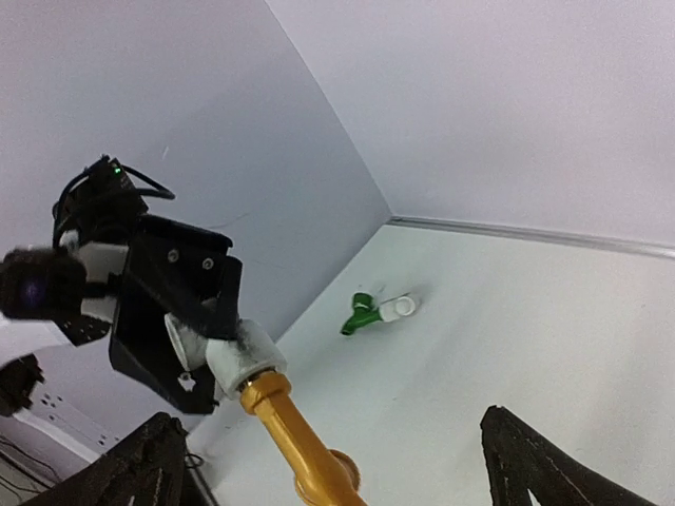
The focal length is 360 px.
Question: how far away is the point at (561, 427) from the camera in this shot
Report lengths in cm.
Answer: ~34.1 cm

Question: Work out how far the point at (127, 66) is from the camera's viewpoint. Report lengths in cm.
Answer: ~53.6 cm

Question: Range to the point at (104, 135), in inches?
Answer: ~21.2 in

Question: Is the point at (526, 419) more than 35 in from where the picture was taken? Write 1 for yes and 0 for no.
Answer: 0

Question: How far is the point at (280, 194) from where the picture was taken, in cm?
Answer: ~76.2 cm

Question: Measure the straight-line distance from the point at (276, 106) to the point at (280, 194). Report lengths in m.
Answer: ~0.190 m

